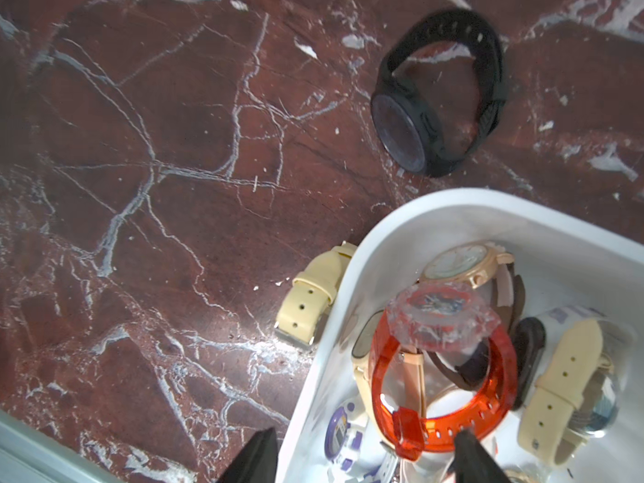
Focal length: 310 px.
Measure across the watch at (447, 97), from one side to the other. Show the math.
Physical span ≈ 6.6 cm
Edges: (394, 46), (487, 135)
Span in the image = √((487 − 394)² + (135 − 46)²) = 129 px
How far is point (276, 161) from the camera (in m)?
0.190
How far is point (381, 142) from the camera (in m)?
0.177
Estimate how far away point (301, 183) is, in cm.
18.9
